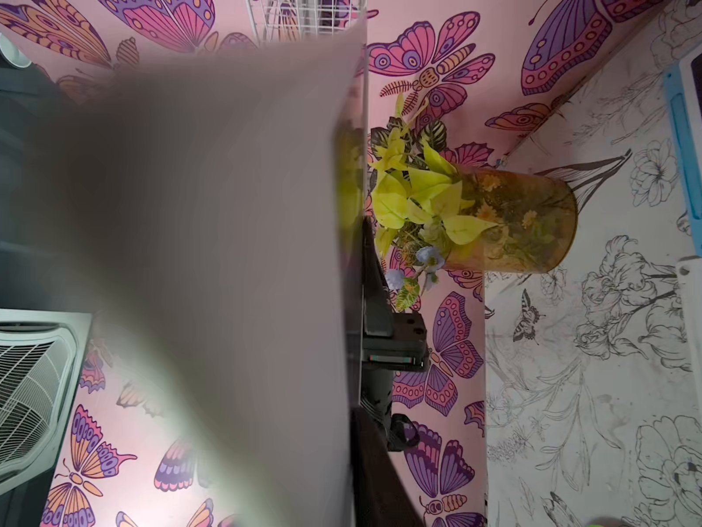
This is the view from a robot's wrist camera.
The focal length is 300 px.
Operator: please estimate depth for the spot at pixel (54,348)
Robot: About 65.4 cm.
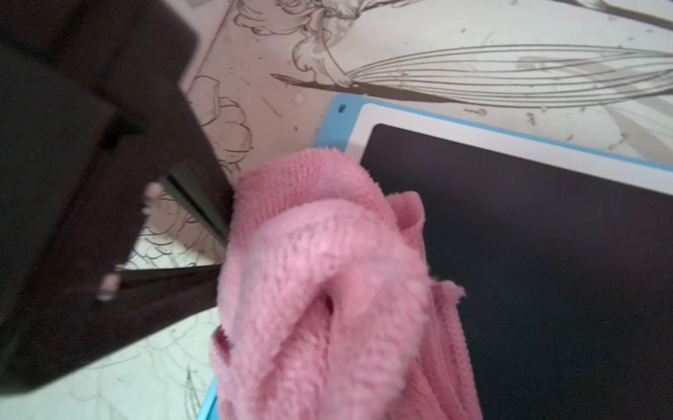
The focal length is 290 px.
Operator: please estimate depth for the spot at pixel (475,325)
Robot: About 11.0 cm.
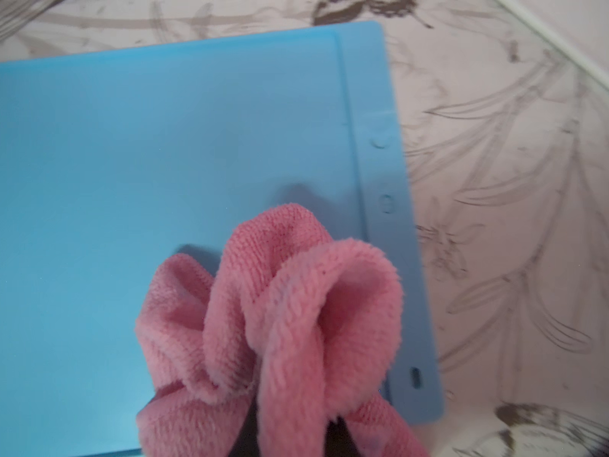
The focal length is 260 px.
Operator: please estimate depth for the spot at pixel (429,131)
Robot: About 14.0 cm.
